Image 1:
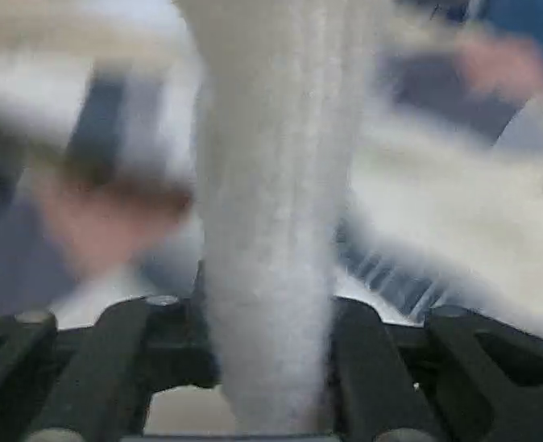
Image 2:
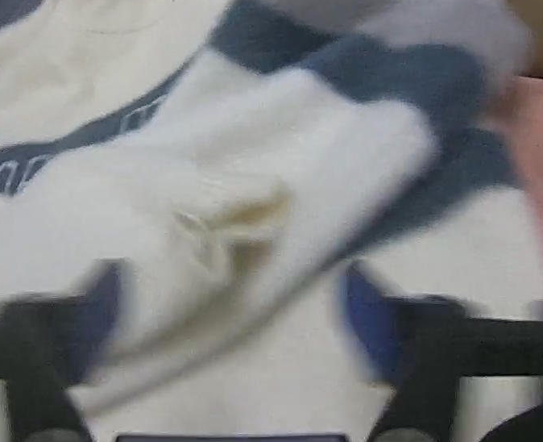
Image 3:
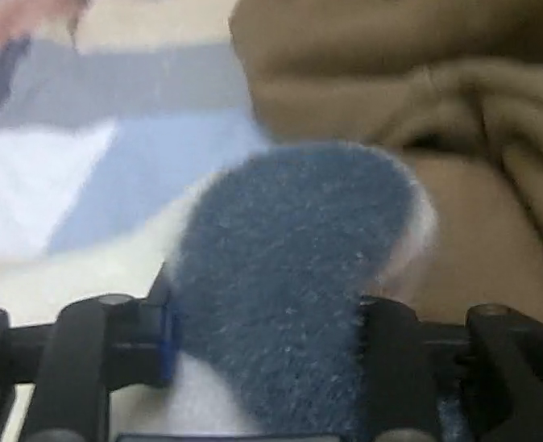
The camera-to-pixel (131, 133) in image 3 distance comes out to 48.6 cm.
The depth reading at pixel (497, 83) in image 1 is 73.8 cm.
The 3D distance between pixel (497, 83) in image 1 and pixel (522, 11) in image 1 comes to 78.2 cm.
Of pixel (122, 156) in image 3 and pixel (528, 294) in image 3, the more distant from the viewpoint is pixel (122, 156) in image 3.
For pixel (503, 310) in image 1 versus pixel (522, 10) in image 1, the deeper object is pixel (522, 10) in image 1.
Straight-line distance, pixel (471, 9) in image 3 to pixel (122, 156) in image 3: 28.4 cm.
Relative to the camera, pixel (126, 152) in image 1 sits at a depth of 39.4 cm.
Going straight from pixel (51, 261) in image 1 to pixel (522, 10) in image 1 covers 137.3 cm.
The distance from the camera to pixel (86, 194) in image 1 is 41.5 cm.
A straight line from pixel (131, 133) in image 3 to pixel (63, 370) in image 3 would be 43.0 cm long.
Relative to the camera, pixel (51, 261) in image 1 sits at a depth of 36.8 cm.
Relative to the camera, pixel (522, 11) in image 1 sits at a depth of 135.6 cm.
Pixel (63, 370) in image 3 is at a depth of 7.5 cm.
